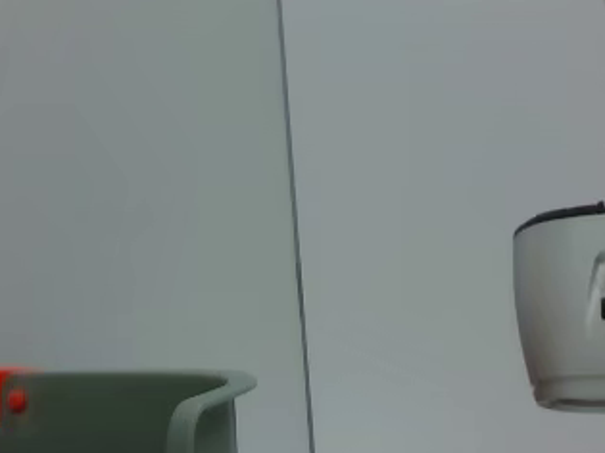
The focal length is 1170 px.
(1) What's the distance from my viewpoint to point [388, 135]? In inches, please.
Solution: Close to 35.6 in.
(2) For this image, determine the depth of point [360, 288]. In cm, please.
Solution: About 92.4 cm from the camera.
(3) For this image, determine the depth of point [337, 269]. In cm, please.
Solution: The camera is 93.1 cm from point [337, 269].
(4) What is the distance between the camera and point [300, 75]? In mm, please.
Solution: Estimated at 928 mm.
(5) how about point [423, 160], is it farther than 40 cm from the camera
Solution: Yes.
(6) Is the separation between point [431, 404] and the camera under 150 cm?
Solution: Yes.
